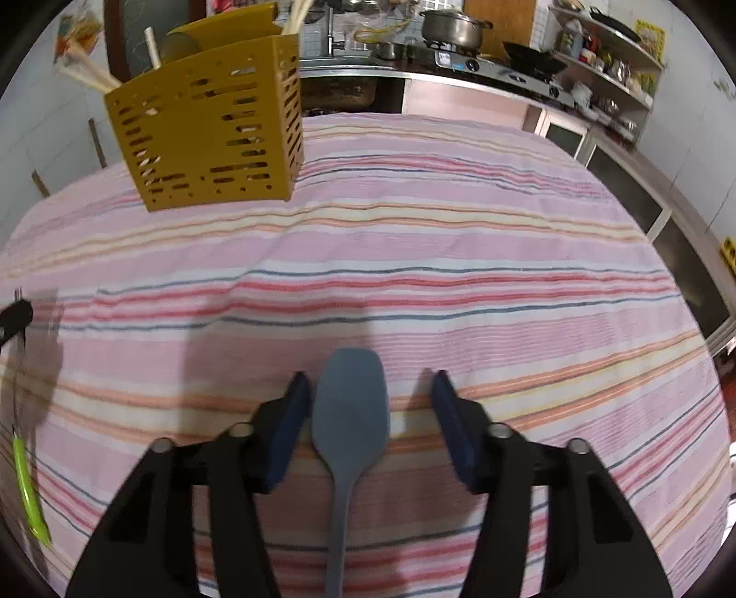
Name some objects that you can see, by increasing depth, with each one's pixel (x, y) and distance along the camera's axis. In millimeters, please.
1. wooden utensil: [350, 418], 110 mm
2. yellow plastic basket: [221, 123], 148 mm

